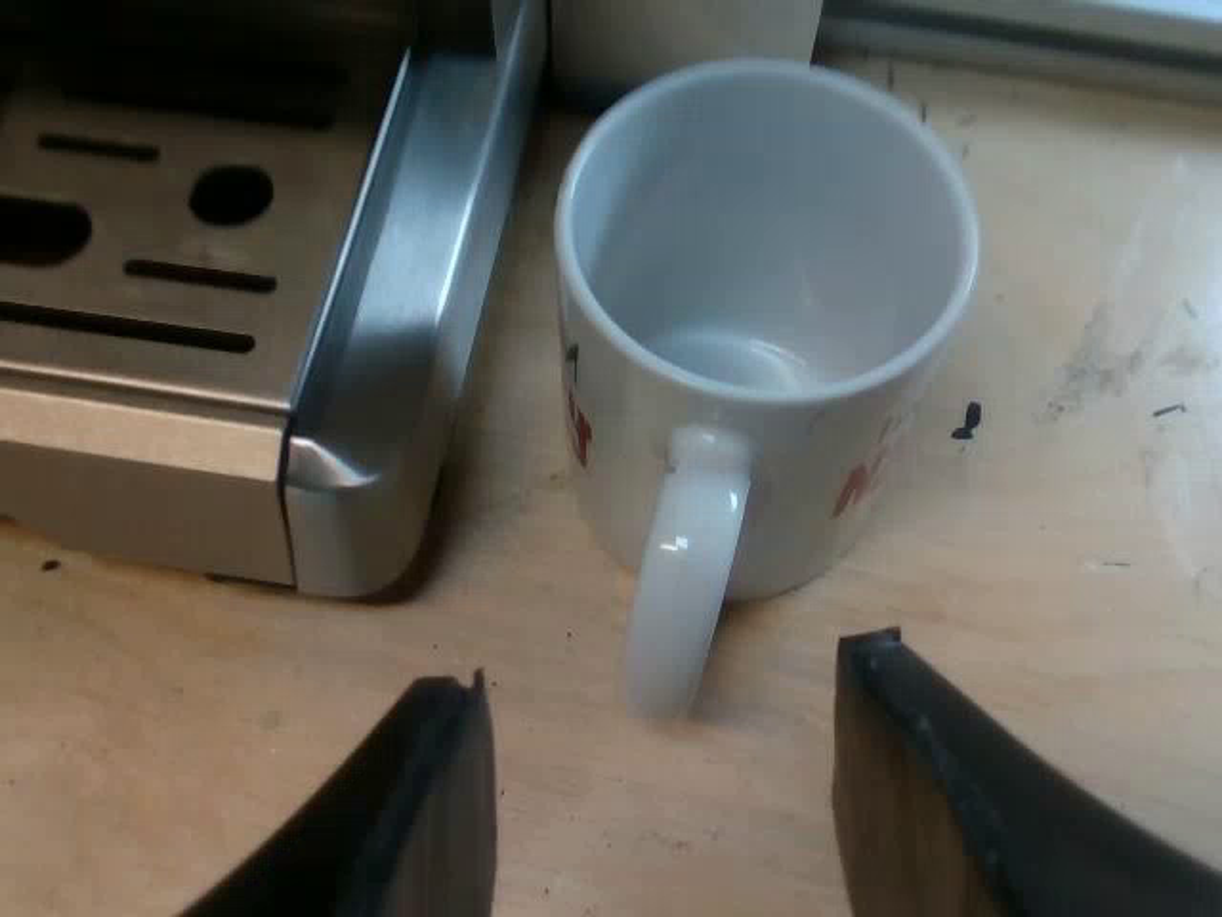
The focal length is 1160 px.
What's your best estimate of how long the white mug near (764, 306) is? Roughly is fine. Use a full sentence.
At its longest, the white mug near (764, 306) measures roughly 0.12 m.
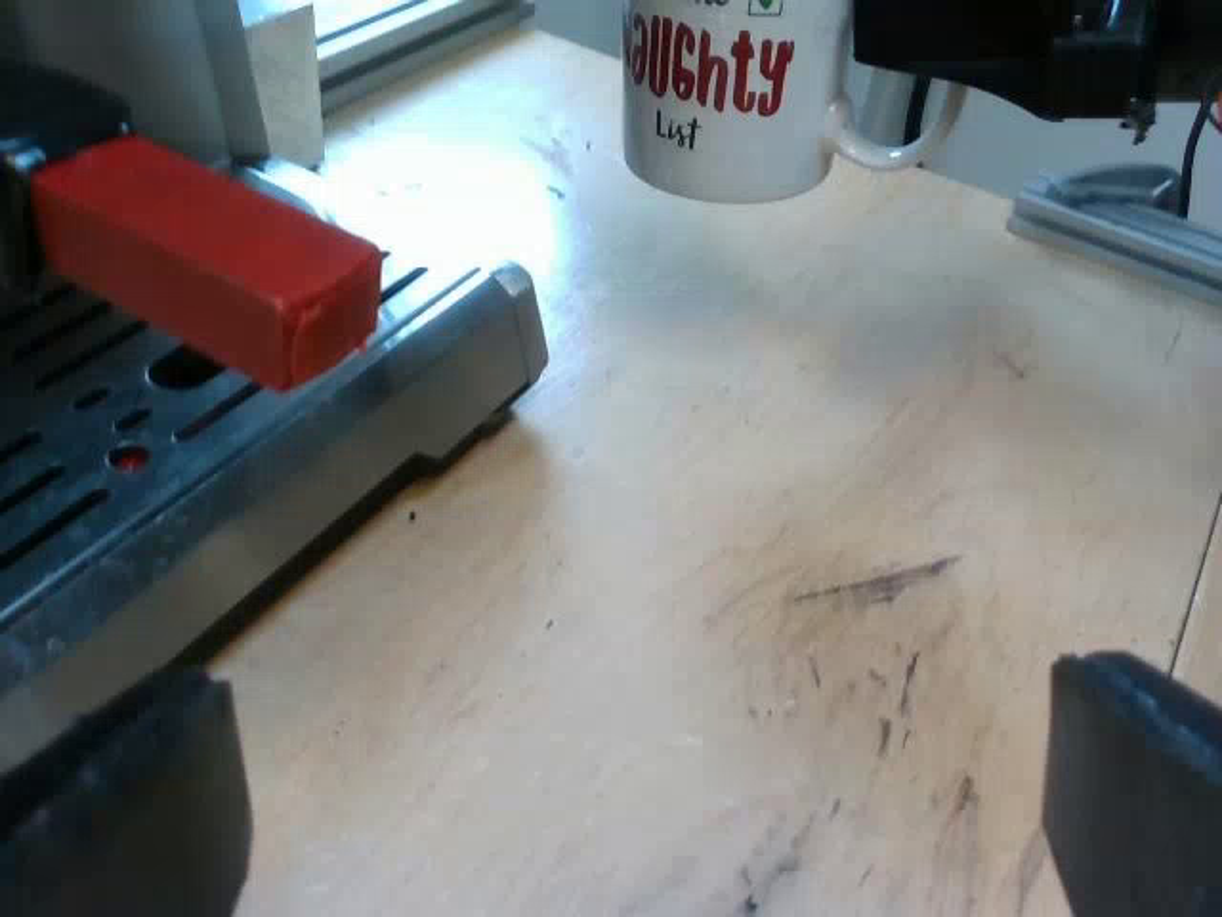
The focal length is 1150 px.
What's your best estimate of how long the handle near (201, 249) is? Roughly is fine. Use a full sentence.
At its longest, the handle near (201, 249) measures roughly 0.05 m.
